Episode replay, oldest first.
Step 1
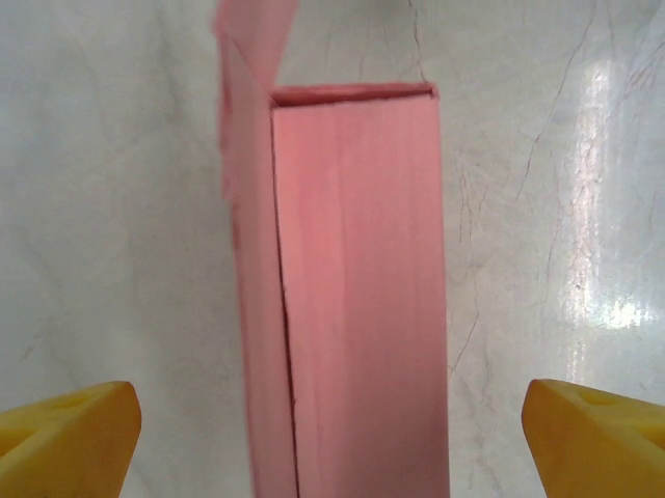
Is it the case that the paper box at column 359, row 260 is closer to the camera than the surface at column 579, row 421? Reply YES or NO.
NO

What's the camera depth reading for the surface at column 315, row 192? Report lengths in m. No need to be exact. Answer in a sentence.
The surface at column 315, row 192 sits 0.09 m from the camera.

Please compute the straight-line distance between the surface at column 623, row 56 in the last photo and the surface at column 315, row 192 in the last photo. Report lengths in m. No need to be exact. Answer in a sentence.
The real-world distance between the surface at column 623, row 56 in the last photo and the surface at column 315, row 192 in the last photo is approximately 0.18 m.

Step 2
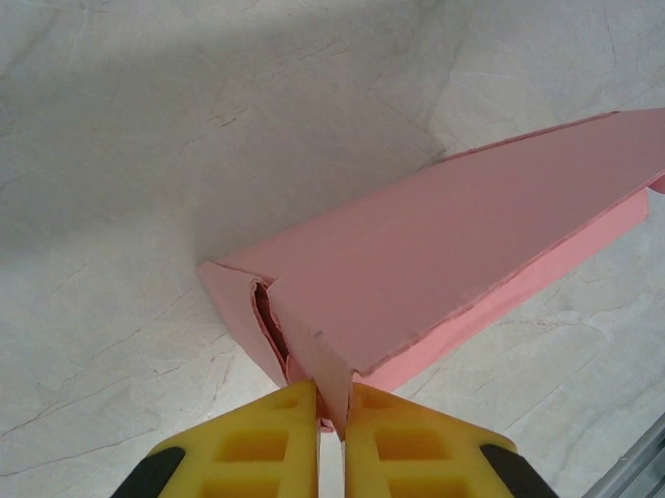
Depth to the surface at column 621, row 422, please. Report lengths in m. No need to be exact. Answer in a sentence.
In camera coordinates, the surface at column 621, row 422 has a depth of 0.32 m.

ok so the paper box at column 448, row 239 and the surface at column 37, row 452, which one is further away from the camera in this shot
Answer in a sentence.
Of the paper box at column 448, row 239 and the surface at column 37, row 452, the one farther from the camera is the surface at column 37, row 452.

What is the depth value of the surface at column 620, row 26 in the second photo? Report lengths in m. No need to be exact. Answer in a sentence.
The image puts the surface at column 620, row 26 in the second photo at a depth of 0.31 m.

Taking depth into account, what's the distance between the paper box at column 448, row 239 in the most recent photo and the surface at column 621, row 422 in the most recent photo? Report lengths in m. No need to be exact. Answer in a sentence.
The real-world distance between the paper box at column 448, row 239 in the most recent photo and the surface at column 621, row 422 in the most recent photo is approximately 0.33 m.

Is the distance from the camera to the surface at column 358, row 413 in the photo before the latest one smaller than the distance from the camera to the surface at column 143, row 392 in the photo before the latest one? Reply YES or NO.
YES

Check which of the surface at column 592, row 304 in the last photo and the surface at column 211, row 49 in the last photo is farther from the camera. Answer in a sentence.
Out of the surface at column 592, row 304 in the last photo and the surface at column 211, row 49 in the last photo, the one further from the camera is the surface at column 592, row 304 in the last photo.

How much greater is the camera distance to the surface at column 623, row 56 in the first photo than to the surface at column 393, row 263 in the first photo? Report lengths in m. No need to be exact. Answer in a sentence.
The surface at column 623, row 56 in the first photo is more remote from the camera than the surface at column 393, row 263 in the first photo by 0.08 m.

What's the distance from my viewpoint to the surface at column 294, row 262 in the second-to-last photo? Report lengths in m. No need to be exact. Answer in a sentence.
The surface at column 294, row 262 in the second-to-last photo lies at roughly 0.09 m from the camera.

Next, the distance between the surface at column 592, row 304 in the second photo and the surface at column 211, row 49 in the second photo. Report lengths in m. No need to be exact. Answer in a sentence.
The actual distance between the surface at column 592, row 304 in the second photo and the surface at column 211, row 49 in the second photo is close to 0.31 m.

